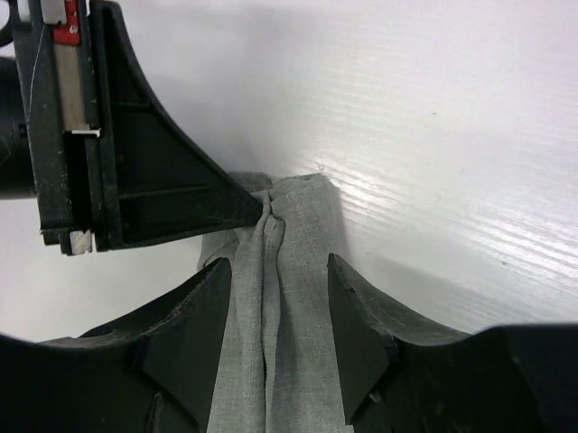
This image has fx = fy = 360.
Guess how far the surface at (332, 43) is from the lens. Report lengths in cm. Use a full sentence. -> Measured from the camera, the surface at (332, 43) is 21 cm away.
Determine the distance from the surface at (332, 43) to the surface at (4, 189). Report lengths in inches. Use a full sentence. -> The actual distance between the surface at (332, 43) and the surface at (4, 189) is close to 7 in.
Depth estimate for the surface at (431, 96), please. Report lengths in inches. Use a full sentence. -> Seen from the camera, the surface at (431, 96) lies at a depth of 8 in.
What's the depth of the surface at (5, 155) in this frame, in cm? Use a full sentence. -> From the viewpoint of this photo, the surface at (5, 155) is 13 cm away.
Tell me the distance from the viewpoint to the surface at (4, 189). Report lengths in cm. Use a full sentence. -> The surface at (4, 189) sits 13 cm from the camera.
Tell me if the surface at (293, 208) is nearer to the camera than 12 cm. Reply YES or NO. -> NO
